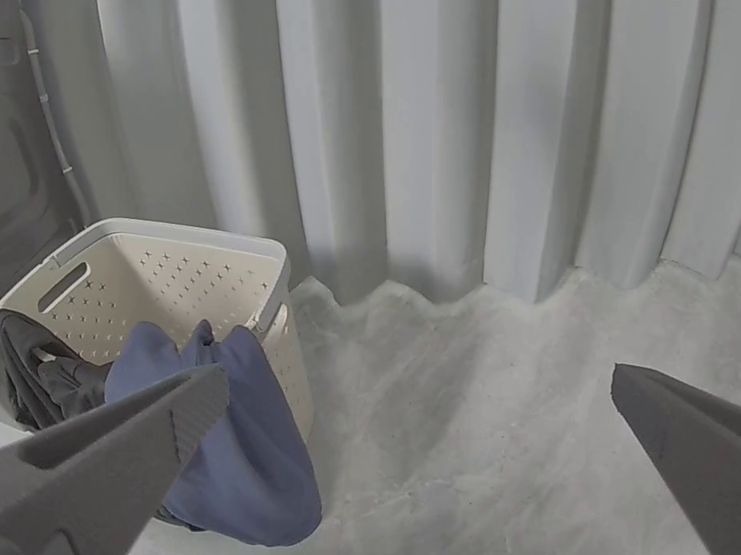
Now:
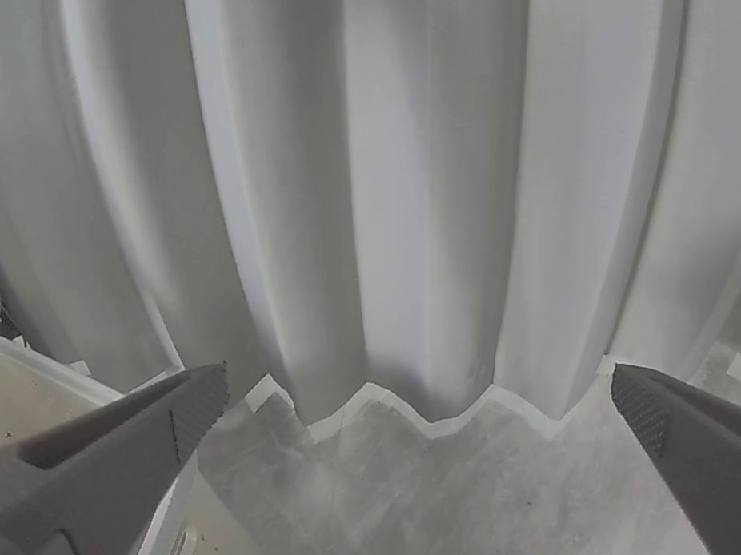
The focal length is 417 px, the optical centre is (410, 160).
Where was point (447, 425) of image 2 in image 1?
[449, 308]
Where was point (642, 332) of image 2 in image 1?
[598, 247]
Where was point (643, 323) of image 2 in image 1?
[597, 241]
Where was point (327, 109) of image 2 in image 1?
[370, 64]
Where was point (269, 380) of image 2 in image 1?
[313, 280]
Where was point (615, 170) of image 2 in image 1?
[558, 103]
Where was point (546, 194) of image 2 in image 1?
[514, 123]
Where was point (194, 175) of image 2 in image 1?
[272, 112]
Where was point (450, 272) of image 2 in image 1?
[450, 174]
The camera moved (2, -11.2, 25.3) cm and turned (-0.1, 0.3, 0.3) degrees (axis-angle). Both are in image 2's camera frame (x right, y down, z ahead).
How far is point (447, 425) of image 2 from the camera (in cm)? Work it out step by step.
Same point in image 1: (449, 308)
Lens distortion: too large to triangulate
Estimated depth ≈ 62.9 cm
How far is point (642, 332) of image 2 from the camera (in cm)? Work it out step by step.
Same point in image 1: (598, 247)
Lens distortion: too large to triangulate
Estimated depth ≈ 63.8 cm
